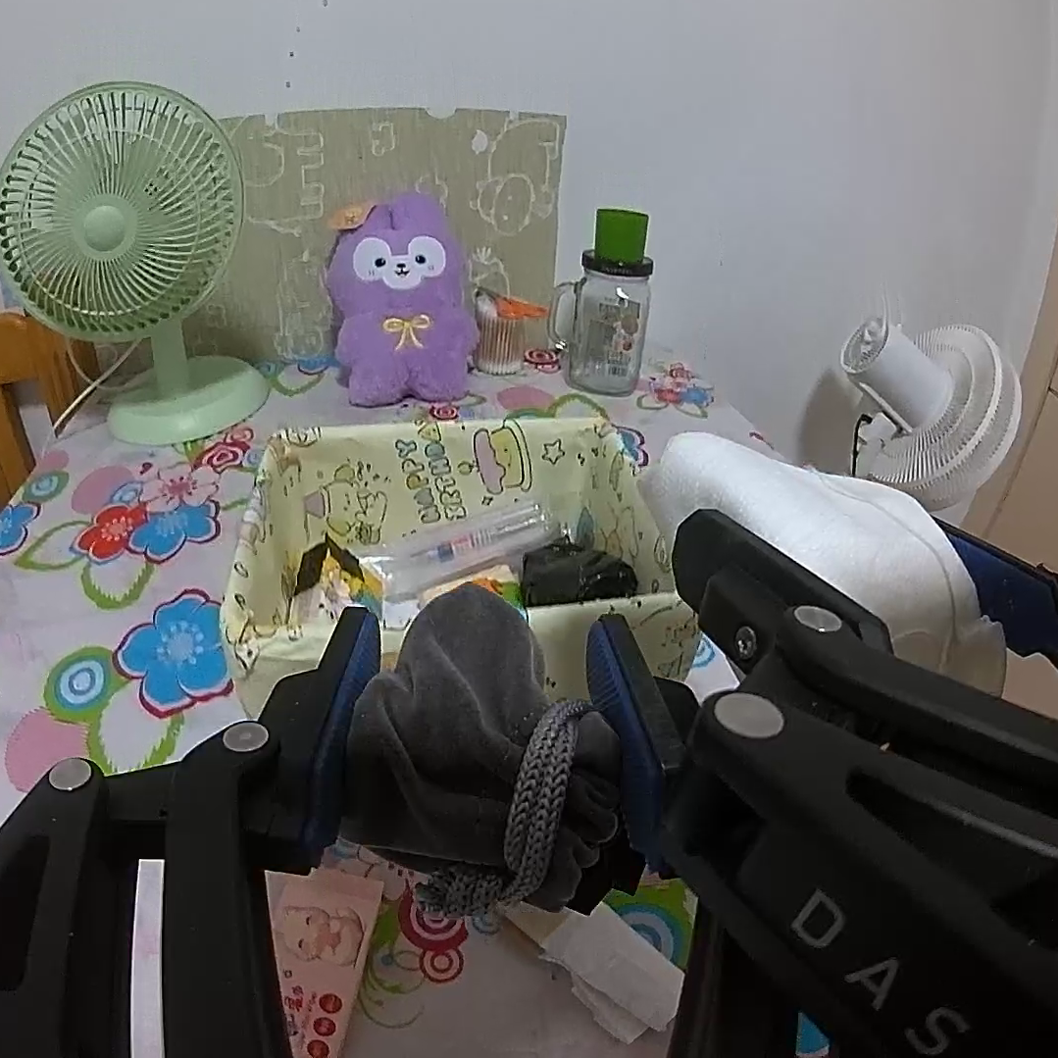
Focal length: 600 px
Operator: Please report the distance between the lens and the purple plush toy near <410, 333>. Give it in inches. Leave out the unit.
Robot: 21.6
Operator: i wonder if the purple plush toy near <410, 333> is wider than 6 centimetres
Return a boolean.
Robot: true
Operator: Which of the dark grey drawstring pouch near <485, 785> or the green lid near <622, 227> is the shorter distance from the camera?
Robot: dark grey drawstring pouch
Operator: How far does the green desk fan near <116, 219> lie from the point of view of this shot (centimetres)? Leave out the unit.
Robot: 35.3
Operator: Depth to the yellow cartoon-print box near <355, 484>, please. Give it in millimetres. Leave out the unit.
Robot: 340
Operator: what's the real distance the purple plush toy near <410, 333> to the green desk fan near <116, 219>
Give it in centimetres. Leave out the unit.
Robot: 28.5
